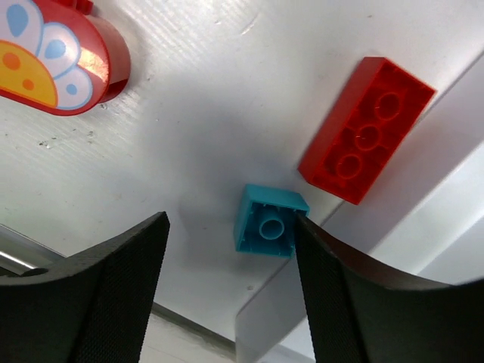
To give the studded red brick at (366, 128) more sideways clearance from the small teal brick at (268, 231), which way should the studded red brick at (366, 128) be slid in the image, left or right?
Right.
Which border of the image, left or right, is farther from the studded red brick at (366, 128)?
Left.
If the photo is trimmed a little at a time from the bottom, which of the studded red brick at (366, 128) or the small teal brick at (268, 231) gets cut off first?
The small teal brick.
